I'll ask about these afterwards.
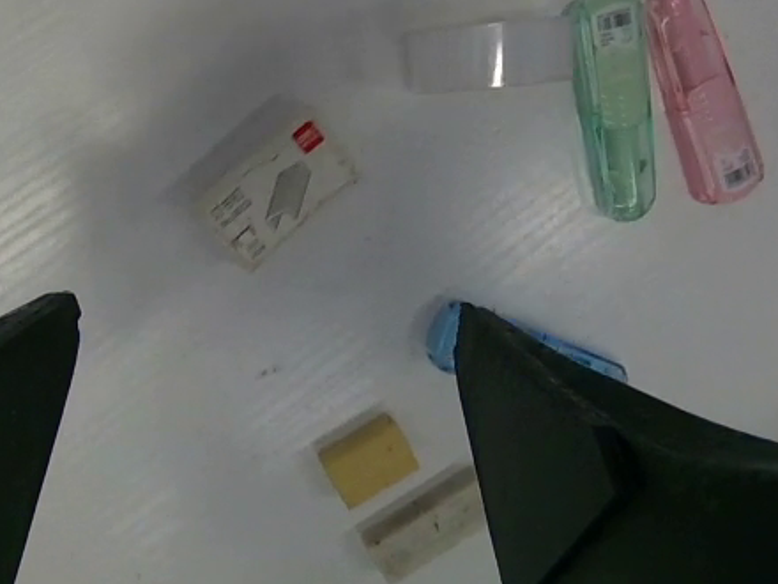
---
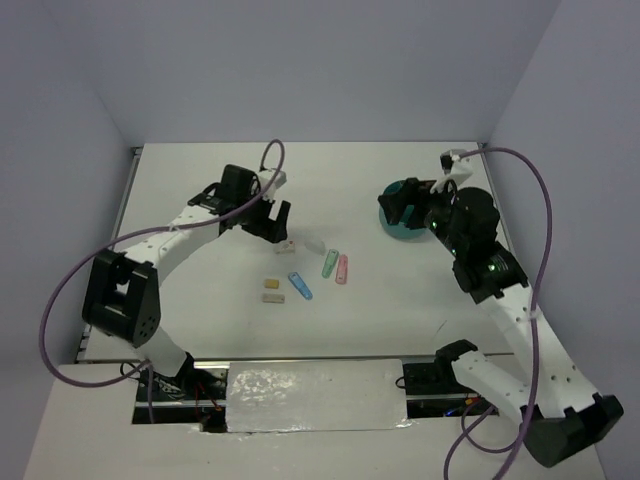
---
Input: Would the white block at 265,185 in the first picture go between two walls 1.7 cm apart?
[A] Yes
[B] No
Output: [B] No
